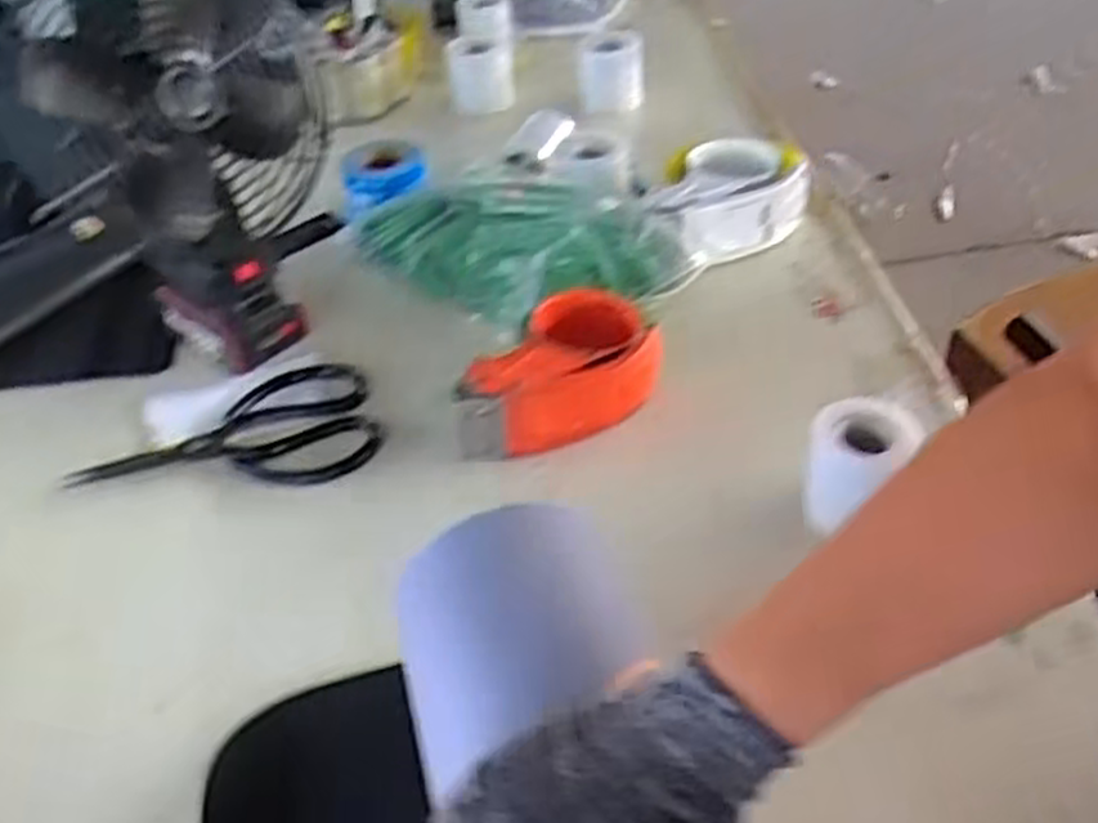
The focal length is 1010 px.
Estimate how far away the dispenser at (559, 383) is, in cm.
75.1
